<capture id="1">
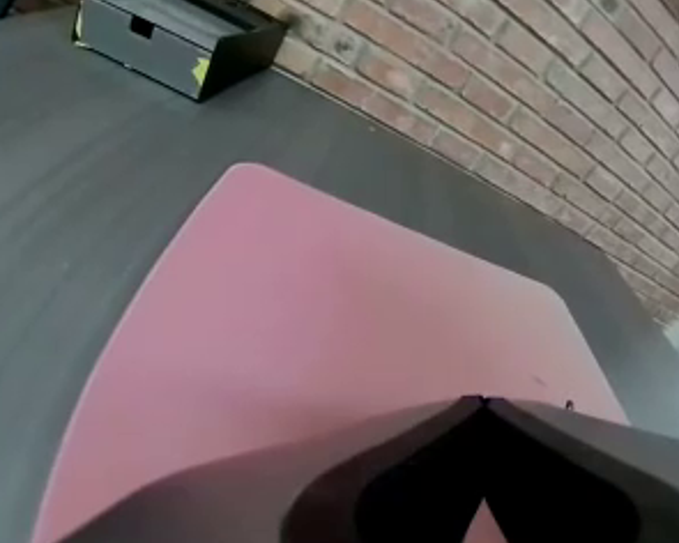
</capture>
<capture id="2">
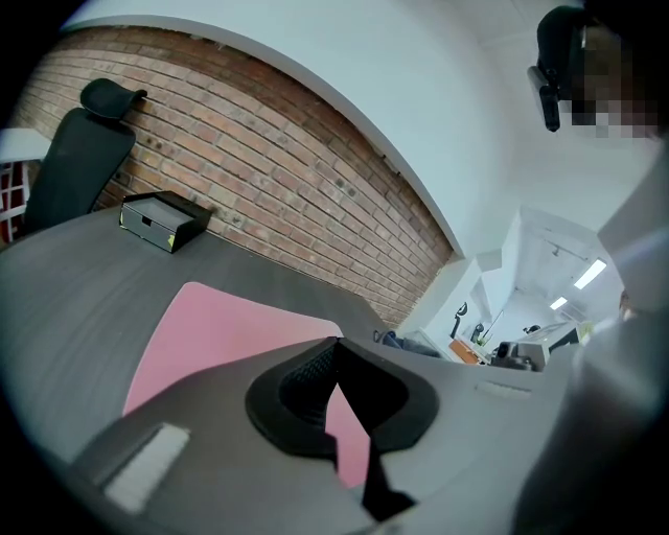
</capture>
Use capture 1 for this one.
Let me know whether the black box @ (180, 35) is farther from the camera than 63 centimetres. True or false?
False.
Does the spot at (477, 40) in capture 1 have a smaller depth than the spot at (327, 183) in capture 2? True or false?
True.
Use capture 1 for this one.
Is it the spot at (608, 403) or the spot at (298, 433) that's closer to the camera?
spot at (298, 433)
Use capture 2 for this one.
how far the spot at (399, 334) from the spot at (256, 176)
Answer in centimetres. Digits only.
153
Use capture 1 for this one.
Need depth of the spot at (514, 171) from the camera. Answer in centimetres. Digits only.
64
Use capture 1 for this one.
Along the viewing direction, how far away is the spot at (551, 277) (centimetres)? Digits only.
47
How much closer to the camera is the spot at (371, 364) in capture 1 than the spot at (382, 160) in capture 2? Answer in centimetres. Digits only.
42
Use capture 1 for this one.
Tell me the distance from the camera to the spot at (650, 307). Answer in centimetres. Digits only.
86
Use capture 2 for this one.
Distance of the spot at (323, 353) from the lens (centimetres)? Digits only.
9
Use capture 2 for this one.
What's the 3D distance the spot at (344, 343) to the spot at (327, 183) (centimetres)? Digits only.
66
